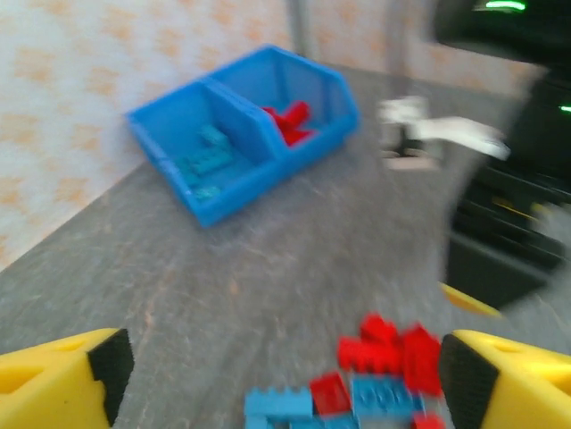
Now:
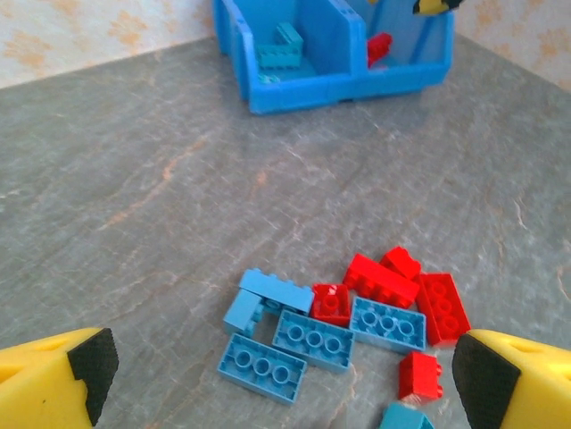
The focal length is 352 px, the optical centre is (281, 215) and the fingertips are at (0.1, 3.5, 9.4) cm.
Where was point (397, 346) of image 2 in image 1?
[400, 415]
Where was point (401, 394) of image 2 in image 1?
out of view
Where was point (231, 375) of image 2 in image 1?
out of view
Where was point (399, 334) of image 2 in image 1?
[398, 401]
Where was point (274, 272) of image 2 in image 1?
[271, 382]
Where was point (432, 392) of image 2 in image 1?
out of view
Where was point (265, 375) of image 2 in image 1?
out of view
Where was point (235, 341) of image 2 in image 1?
out of view
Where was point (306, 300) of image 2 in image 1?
[306, 404]
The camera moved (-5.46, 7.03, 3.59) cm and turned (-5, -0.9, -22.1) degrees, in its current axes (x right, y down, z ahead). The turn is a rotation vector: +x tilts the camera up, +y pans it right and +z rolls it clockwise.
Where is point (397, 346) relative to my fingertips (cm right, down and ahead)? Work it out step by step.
Same point in image 1: (400, 415)
Lens distortion: small
Corrected for the turn = (400, 415) rotated by (5, 0.9, 22.1) degrees = (325, 407)
Parallax in x = 325 - 397 = -72 px
Pixels from centre = 325 - 281 = 44 px
Depth = (focal length · move right - pixels from centre · move ahead) / parallax = (352 · (-5.46) - 44 · 3.59) / (-72) = (-1921.92 - 157.96) / (-72) = -2079.88 / (-72) = 28.9 cm
Right of the camera = (x - centre x) · depth / focal length = (397 - 281) · 28.9 / 352 = 9.5 cm
Down from the camera = (y - centre y) · depth / focal length = (346 - 215) · 28.9 / 352 = 10.8 cm
From the fingertips = (right, down, depth) - fingertips = (9.5, 10.8, 28.9) - (0.1, 3.5, 9.4) = (9.4, 7.3, 19.5) cm
Would closing now pinch that exact spot? no
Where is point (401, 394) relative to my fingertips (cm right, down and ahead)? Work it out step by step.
Same point in image 1: out of view, so can't triangulate
Estimated depth ≈ 28.1 cm
Right of the camera ≈ 9.7 cm
Down from the camera ≈ 14.4 cm
From the fingertips = (right, down, depth) - fingertips = (9.7, 14.4, 28.1) - (0.1, 3.5, 9.4) = (9.6, 10.9, 18.7) cm
Would closing now pinch that exact spot? no
